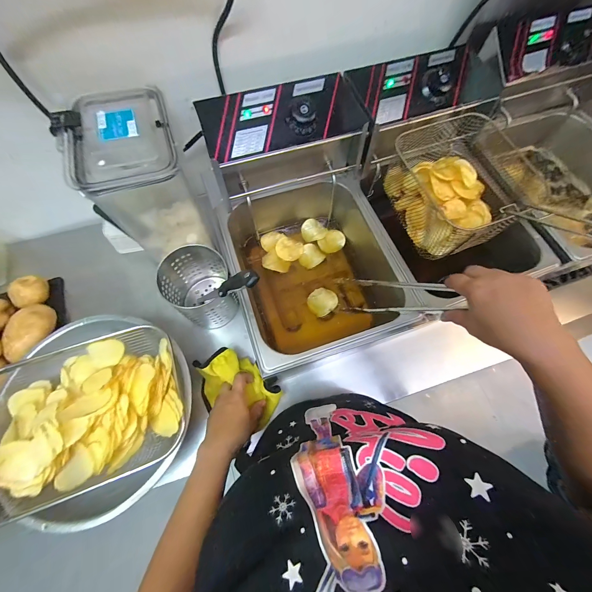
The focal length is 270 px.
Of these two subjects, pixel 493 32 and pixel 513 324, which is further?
pixel 493 32

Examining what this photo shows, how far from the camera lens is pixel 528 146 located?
0.655 metres

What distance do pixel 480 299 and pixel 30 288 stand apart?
2.468 feet

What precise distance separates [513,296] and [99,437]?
1.846 feet

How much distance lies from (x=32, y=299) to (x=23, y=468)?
0.999 feet

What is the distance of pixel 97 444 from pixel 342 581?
1.287 ft

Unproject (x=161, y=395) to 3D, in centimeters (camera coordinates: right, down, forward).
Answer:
(-20.9, 15.4, 41.4)

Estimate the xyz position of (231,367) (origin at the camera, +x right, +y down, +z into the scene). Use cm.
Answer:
(-11.6, 12.8, 48.1)

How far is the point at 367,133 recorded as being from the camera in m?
0.420

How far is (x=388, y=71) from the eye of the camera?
444 millimetres

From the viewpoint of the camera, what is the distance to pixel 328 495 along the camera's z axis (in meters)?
0.203

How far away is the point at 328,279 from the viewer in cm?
56.3

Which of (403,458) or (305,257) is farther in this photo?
(305,257)

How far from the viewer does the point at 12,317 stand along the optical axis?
19.65 inches

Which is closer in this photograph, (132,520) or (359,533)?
(359,533)

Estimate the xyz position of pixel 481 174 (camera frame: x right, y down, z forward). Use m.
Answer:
(0.362, -0.237, 0.521)

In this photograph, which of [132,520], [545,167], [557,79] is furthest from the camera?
[132,520]

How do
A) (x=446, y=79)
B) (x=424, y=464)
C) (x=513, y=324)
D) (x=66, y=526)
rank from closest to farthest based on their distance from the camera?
(x=424, y=464) → (x=513, y=324) → (x=66, y=526) → (x=446, y=79)

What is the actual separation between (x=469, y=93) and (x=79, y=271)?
3.444ft

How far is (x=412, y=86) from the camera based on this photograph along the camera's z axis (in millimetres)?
454

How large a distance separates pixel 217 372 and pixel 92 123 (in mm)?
405

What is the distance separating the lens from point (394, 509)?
7.70 inches

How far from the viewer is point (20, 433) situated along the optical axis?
0.391 metres
